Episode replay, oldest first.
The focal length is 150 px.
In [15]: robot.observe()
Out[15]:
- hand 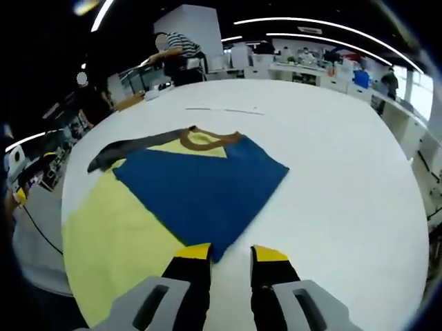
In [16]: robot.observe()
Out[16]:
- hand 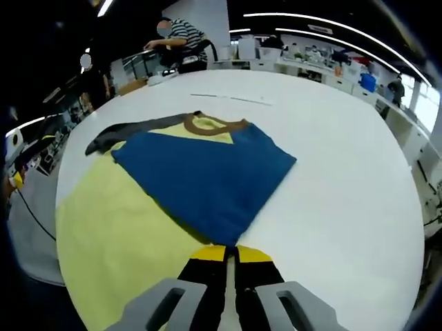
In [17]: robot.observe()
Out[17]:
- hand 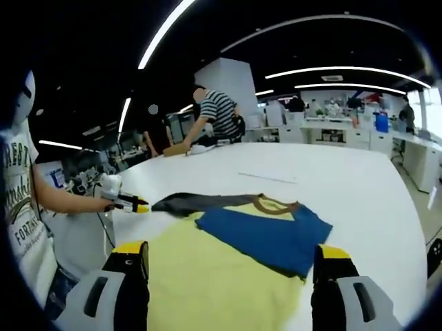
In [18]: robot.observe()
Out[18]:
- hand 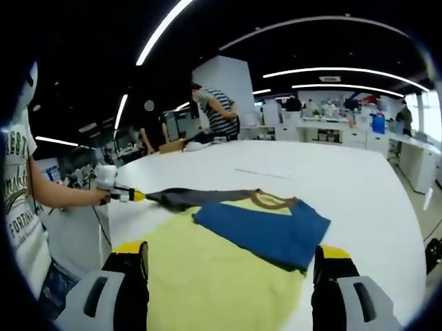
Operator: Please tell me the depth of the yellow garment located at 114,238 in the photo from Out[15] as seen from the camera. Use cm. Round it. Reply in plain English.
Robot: The distance from the camera to the yellow garment located at 114,238 in the photo from Out[15] is 15 centimeters.
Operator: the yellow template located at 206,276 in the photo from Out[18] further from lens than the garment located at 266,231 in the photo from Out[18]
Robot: no
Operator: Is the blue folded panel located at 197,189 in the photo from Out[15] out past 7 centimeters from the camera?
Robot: yes
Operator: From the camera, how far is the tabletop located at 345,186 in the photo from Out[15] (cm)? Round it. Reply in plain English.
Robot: The distance from the camera to the tabletop located at 345,186 in the photo from Out[15] is 16 centimeters.
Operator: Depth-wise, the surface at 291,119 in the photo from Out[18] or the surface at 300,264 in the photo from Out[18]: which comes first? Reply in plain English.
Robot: Between the surface at 291,119 in the photo from Out[18] and the surface at 300,264 in the photo from Out[18], the one more in the foreground is the surface at 300,264 in the photo from Out[18].
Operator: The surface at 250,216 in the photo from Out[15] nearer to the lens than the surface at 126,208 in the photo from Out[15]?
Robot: yes
